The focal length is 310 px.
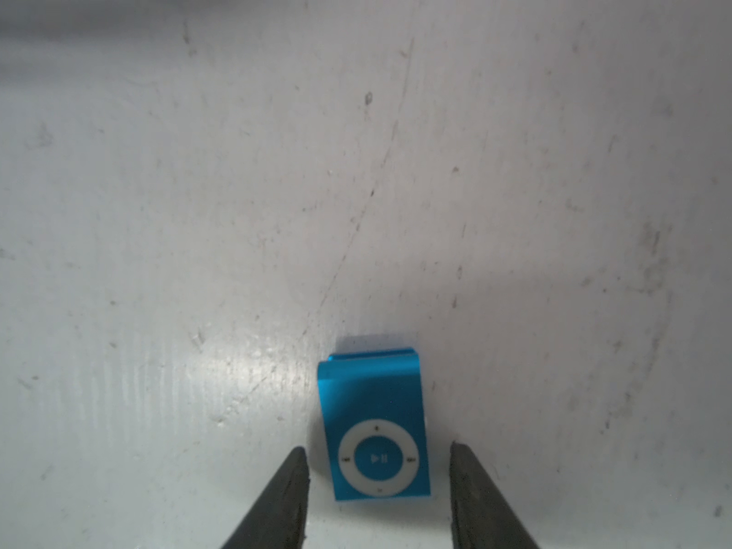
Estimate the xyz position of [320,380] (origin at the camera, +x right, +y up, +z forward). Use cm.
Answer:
(-1.3, -2.8, 8.5)

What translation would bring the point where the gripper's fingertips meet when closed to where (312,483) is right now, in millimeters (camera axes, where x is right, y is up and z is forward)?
(-21, -12, 9)

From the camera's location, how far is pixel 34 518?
107mm

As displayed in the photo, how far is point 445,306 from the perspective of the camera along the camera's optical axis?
0.308 feet

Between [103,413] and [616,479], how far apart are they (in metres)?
0.17

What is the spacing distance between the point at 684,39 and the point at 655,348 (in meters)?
0.08

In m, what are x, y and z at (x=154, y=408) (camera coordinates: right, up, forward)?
(-0.072, -0.043, 0.101)

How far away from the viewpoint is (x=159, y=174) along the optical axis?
9.3 centimetres

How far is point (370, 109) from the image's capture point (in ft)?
0.29

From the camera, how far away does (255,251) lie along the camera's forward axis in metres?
0.10

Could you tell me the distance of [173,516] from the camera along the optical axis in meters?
0.10

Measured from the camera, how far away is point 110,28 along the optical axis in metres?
0.09

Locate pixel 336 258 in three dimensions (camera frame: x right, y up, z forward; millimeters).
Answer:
(-9, 4, 94)

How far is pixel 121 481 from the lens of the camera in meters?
0.10

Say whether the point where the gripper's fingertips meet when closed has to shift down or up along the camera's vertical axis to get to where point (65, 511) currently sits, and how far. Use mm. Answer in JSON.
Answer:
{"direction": "down", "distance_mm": 26}

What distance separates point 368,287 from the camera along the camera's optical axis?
0.09 m

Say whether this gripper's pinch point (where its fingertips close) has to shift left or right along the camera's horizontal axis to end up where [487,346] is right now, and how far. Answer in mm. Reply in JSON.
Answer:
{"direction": "right", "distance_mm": 34}

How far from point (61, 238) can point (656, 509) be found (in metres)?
0.21

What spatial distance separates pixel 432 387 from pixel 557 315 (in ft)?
0.14

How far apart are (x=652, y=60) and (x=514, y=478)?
11.9 cm

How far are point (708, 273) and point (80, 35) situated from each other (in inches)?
7.56

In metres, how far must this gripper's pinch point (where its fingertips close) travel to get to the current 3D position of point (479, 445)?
0.03
